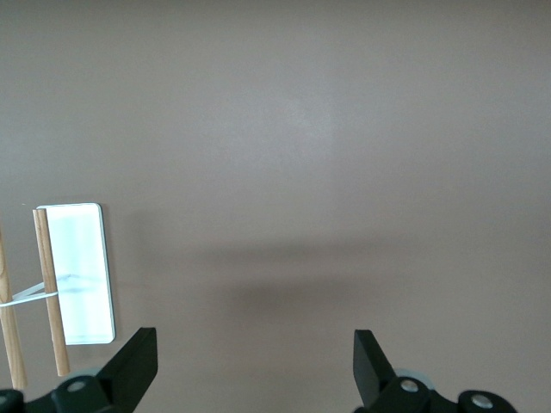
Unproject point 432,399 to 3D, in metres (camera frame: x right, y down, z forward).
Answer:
(0.047, 0.057, 0.100)

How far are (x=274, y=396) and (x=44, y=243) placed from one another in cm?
44.2

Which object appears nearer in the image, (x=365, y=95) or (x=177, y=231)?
(x=365, y=95)

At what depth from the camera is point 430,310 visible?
55.4cm

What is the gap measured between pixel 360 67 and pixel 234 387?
57.4 centimetres

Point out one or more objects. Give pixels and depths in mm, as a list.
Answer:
- rack [52, 291]: 455 mm

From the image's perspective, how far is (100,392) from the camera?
0.10 meters

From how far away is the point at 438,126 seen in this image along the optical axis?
0.52 m

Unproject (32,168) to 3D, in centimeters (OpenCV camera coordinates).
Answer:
(-40.8, -7.0, 54.9)

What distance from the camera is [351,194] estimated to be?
536mm

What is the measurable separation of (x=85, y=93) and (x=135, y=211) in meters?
0.20

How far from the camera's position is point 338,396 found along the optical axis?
1.897 ft

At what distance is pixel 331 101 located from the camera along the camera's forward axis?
1.705 feet

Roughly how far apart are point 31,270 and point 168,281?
24.0cm

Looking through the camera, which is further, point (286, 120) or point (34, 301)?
point (34, 301)

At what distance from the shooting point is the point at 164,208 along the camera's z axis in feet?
1.80

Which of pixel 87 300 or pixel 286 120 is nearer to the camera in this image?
pixel 286 120

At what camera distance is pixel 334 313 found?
0.56 m
